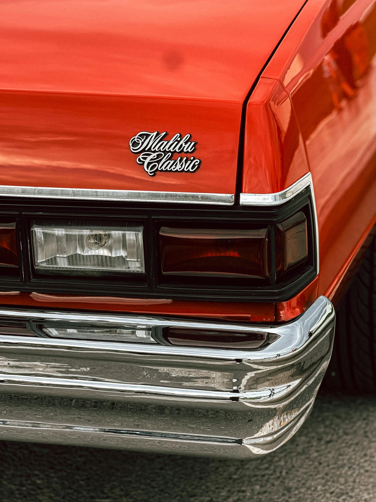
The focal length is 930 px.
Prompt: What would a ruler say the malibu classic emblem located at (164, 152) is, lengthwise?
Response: Looks like 10.5 cm.

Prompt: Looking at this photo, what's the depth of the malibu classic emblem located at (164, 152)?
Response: Depth: 135.1 cm.

